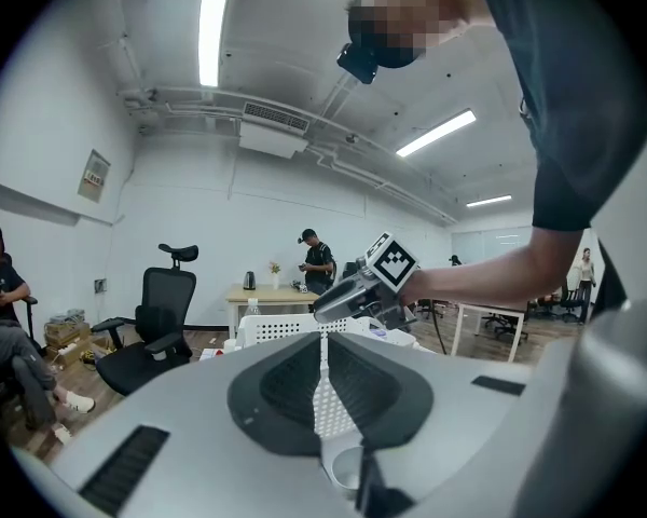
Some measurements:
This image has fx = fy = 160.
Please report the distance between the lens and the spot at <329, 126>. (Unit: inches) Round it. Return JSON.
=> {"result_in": 89}
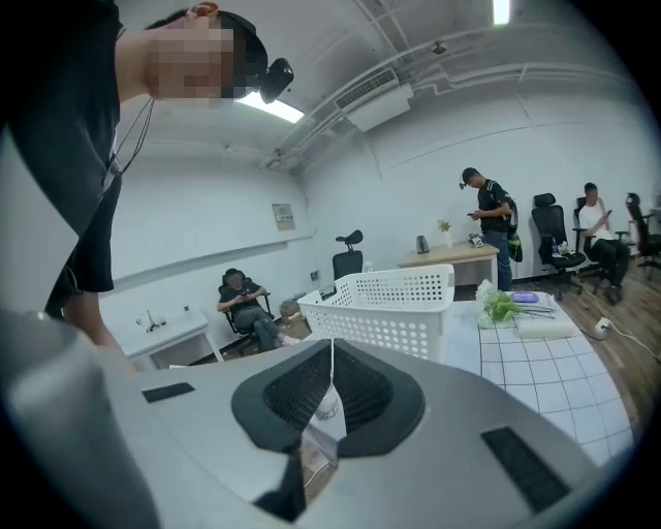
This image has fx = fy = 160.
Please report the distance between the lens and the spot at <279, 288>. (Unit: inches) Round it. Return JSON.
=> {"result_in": 111}
